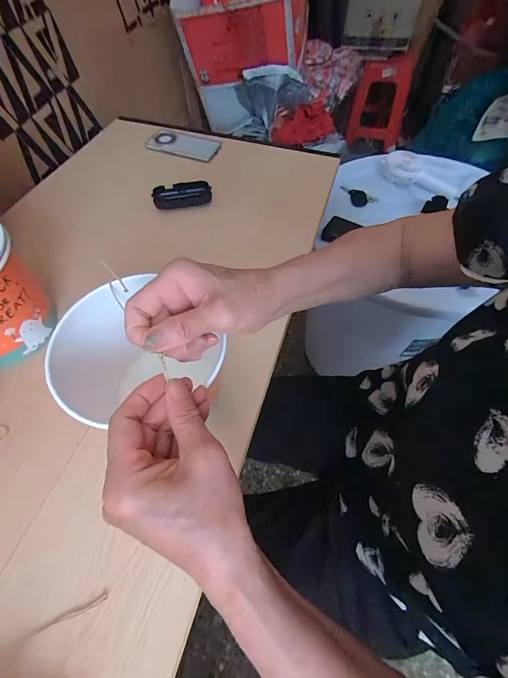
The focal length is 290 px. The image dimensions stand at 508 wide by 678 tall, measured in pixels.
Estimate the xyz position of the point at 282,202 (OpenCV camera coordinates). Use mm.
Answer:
(74, -355, 767)

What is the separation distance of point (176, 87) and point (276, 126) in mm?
441

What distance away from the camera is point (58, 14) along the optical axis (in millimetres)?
896

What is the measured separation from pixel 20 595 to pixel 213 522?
28.6cm

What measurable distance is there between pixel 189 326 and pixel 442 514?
0.759ft

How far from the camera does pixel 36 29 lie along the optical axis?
61.3cm

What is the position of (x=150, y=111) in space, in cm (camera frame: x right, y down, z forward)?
(-45.3, -99.8, 129.6)

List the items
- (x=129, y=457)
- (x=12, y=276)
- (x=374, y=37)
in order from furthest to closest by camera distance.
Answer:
1. (x=374, y=37)
2. (x=12, y=276)
3. (x=129, y=457)

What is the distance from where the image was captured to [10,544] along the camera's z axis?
32.8 centimetres

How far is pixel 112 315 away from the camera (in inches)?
12.20

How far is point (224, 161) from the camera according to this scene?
67.7 centimetres

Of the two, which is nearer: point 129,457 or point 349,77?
point 129,457

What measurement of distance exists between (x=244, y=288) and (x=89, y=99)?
4.917 feet

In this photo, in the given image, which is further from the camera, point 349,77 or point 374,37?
point 374,37

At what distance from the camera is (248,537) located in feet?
0.592

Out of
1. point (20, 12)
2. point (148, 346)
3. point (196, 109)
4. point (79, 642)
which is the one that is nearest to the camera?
point (148, 346)

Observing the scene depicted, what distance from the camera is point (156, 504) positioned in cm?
17.0

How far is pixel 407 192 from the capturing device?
0.797 meters

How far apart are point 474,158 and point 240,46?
50.45 inches

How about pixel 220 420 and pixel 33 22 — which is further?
pixel 33 22

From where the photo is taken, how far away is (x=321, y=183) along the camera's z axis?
0.730 metres

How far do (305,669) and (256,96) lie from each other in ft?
4.685

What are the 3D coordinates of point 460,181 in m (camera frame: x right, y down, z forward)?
(0.586, -0.446, 0.835)
